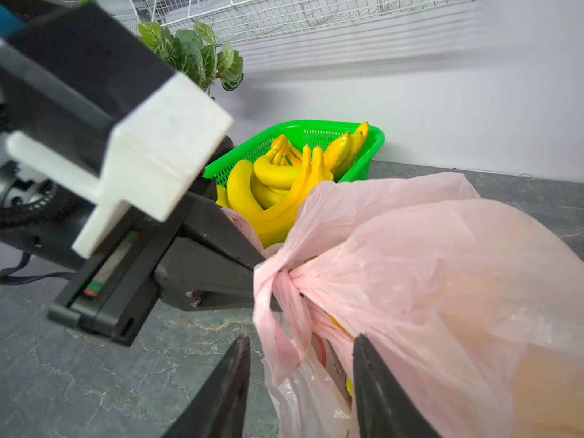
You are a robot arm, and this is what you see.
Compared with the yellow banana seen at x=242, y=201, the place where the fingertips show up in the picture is lower.
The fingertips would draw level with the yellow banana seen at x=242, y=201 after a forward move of 26 cm.
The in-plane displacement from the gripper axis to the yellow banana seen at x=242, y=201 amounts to 9 cm to the left and 6 cm down.
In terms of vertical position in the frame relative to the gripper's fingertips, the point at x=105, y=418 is further down.
